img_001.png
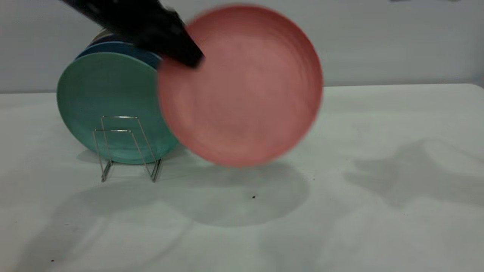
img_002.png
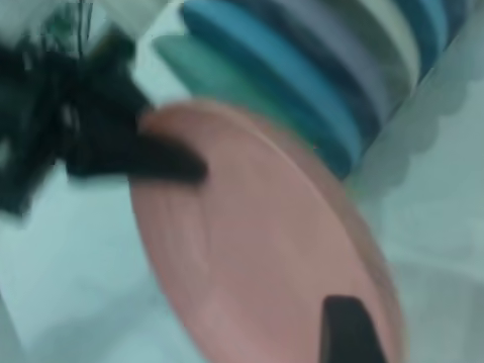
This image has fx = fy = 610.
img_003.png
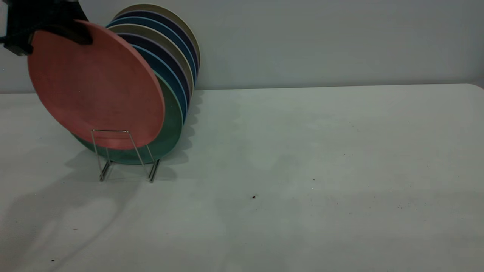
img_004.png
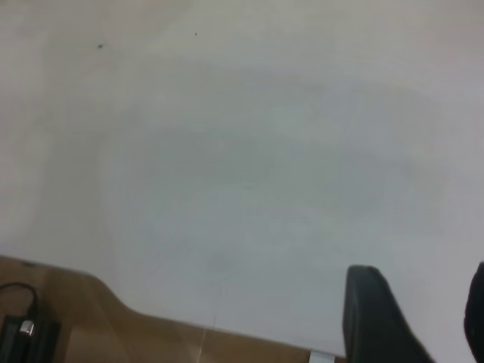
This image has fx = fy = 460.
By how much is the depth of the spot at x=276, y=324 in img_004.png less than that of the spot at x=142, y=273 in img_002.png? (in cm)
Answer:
26.2cm
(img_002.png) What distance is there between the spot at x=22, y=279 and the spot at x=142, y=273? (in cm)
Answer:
22.6cm
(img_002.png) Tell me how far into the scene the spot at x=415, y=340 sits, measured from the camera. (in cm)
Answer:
44.5cm
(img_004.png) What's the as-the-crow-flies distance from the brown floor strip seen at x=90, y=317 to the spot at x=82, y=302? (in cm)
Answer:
4.7cm
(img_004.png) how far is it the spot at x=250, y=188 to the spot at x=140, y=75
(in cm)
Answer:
17.7cm
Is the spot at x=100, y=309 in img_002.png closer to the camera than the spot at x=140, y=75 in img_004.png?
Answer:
no
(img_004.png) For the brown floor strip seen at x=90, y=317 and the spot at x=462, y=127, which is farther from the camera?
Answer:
the brown floor strip seen at x=90, y=317
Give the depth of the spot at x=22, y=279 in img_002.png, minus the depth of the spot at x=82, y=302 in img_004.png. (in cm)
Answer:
-48.6cm
